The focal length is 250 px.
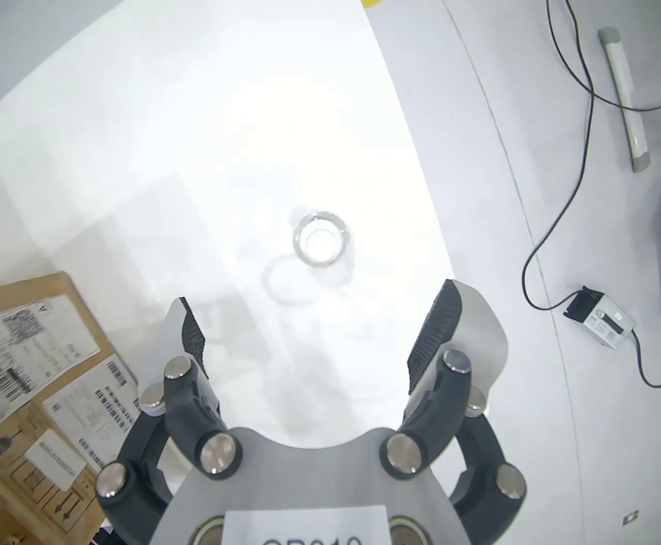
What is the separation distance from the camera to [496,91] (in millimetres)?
727

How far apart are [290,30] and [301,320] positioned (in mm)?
284

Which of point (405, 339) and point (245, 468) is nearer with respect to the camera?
point (245, 468)

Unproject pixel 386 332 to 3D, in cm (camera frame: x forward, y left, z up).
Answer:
(28.5, -7.0, -7.2)

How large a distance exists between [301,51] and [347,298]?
24.3 cm

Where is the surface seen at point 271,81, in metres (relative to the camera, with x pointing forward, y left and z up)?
(0.222, 0.049, 0.173)

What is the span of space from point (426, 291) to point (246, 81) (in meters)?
0.28

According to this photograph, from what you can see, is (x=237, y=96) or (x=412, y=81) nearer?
(x=237, y=96)

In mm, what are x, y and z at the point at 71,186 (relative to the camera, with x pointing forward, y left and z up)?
(243, 264, 88)

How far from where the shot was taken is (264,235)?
0.26 meters

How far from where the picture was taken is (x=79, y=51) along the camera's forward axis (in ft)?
0.69

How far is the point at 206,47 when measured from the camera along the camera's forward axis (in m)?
0.21

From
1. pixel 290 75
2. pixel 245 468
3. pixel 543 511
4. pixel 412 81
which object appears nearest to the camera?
pixel 245 468

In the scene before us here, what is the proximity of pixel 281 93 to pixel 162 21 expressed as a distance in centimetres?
12.8

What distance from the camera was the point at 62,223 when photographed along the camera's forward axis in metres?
0.25

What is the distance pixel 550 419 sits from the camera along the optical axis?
1.03 m

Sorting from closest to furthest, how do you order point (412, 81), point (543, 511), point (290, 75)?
point (290, 75), point (412, 81), point (543, 511)

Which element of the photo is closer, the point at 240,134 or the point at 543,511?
the point at 240,134

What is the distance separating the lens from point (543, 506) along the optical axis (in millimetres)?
1104

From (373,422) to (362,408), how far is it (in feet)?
0.09

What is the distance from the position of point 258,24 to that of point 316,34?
0.05 meters

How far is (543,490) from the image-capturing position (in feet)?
3.56

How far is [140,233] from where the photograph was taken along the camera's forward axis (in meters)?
0.26
